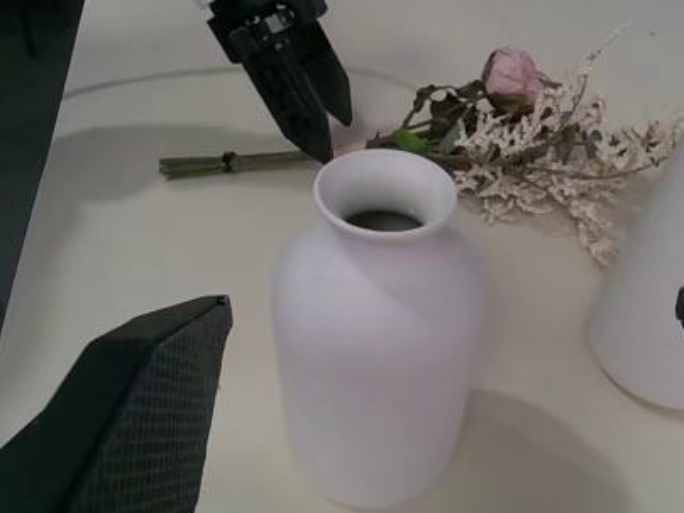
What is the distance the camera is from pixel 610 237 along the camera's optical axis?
1.291 ft

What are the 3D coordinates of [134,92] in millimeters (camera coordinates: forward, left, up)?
(510, 152, 121)

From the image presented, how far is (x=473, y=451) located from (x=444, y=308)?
0.10m

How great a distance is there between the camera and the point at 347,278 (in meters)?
0.21

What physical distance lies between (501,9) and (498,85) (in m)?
0.28

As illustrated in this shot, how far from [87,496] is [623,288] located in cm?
27.6

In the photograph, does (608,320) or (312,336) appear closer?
(312,336)

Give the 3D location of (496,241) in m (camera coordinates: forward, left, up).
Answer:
(0.394, -0.093, 0.009)

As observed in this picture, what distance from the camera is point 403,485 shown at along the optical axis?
0.861 feet

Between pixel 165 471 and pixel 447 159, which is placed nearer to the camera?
pixel 165 471

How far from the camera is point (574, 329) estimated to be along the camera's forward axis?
1.117 ft

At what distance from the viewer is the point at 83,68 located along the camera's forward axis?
537 millimetres

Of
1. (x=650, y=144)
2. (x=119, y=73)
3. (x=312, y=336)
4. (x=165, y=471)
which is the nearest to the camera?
(x=165, y=471)

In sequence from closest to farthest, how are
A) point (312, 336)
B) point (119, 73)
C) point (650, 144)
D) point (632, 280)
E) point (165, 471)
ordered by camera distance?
1. point (165, 471)
2. point (312, 336)
3. point (632, 280)
4. point (650, 144)
5. point (119, 73)

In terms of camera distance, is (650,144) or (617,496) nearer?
(617,496)

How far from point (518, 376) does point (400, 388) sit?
11.7 centimetres

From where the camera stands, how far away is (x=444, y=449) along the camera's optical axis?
26.4 centimetres

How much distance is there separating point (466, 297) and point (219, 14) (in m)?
0.24

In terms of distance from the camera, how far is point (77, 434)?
6.5 cm

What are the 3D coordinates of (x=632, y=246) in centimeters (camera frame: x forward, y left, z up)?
(28.8, -13.0, 0.5)

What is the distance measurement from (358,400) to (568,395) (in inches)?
5.20

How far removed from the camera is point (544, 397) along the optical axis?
0.31 metres

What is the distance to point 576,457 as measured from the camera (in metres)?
0.29
